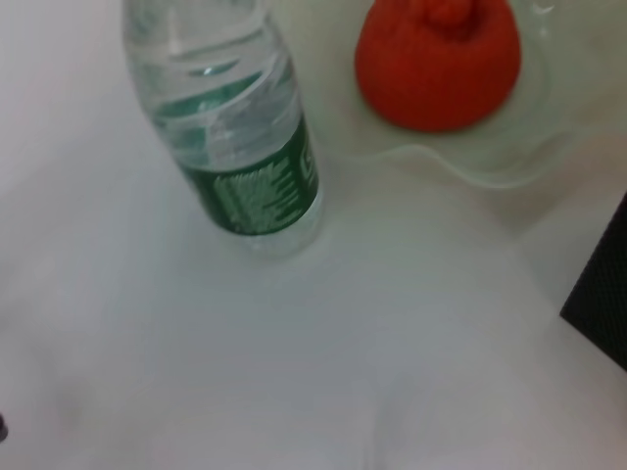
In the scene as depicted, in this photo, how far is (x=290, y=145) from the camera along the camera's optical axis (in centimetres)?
24.0

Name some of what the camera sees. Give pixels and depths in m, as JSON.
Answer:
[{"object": "bottle", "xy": [251, 158], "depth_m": 0.233}, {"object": "fruit plate", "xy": [491, 171], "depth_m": 0.310}, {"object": "orange", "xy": [435, 64], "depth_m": 0.289}]

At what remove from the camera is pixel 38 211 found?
1.103 feet

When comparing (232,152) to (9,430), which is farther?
(9,430)

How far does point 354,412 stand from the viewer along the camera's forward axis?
0.259 metres

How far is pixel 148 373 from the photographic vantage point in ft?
0.920

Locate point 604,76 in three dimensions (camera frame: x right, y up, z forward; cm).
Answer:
(15.5, 8.7, 32.5)

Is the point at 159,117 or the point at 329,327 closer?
the point at 159,117

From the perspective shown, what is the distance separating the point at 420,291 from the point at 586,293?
2.88 inches

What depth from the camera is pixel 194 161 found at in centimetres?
23.3

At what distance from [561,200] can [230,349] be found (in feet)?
0.584

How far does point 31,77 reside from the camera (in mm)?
392

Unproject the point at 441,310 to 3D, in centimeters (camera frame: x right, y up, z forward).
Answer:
(5.7, -3.5, 27.7)

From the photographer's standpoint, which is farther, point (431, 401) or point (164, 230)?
point (164, 230)

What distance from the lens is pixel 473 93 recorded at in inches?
11.61

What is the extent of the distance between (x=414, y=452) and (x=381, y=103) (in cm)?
17.4

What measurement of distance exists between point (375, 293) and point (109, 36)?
10.29 inches

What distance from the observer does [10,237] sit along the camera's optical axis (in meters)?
0.330
